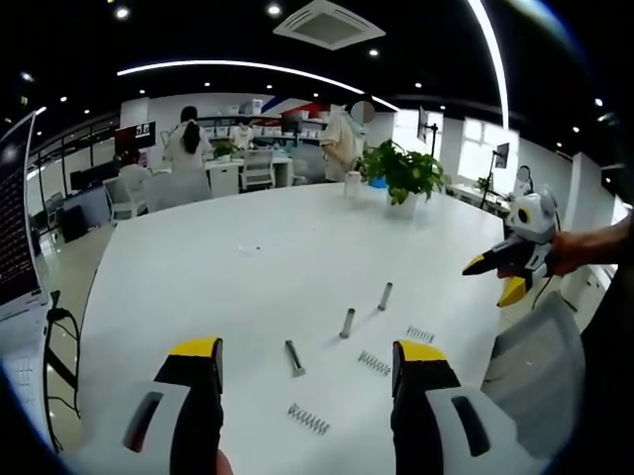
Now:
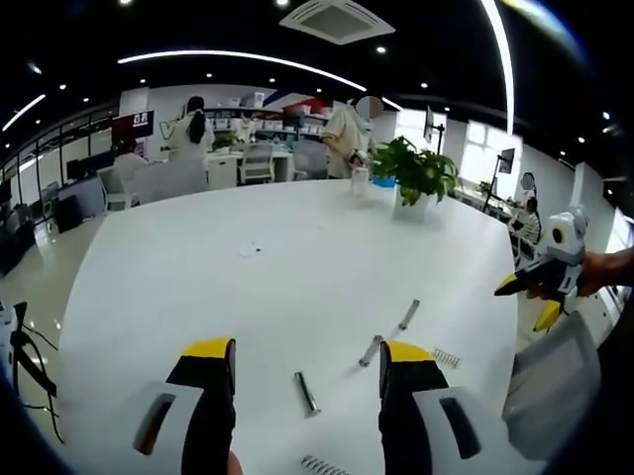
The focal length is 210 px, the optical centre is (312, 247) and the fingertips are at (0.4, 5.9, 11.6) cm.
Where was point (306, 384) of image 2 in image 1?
[294, 349]
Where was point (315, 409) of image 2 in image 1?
[301, 368]
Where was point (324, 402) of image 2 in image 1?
[309, 364]
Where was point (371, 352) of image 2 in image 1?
[348, 325]
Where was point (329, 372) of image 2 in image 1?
[314, 341]
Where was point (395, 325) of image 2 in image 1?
[375, 306]
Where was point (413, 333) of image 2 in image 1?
[391, 313]
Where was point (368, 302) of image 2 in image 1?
[351, 288]
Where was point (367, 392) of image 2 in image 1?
[345, 358]
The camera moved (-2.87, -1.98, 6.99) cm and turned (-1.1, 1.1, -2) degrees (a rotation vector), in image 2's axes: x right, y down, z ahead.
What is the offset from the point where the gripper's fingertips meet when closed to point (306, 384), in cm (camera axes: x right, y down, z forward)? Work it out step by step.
Match in image 1: (294, 349)
Lens distortion: too large to triangulate
Estimated depth: about 21.3 cm
Right of the camera: about -0.7 cm
Down from the camera: about 16.5 cm
From the fingertips = (right, down, depth) - fingertips = (-0.7, 16.5, 21.3) - (0.4, 5.9, 11.6) = (-1.1, 10.6, 9.7) cm
Would closing now pinch that exact spot? no
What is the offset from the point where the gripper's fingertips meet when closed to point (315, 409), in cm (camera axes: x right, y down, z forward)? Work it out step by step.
Match in image 1: (301, 368)
Lens distortion: too large to triangulate
Estimated depth: about 18.3 cm
Right of the camera: about 0.4 cm
Down from the camera: about 18.1 cm
From the fingertips = (right, down, depth) - fingertips = (0.4, 18.1, 18.3) - (0.4, 5.9, 11.6) = (0.0, 12.2, 6.7) cm
Would closing now pinch that exact spot? no
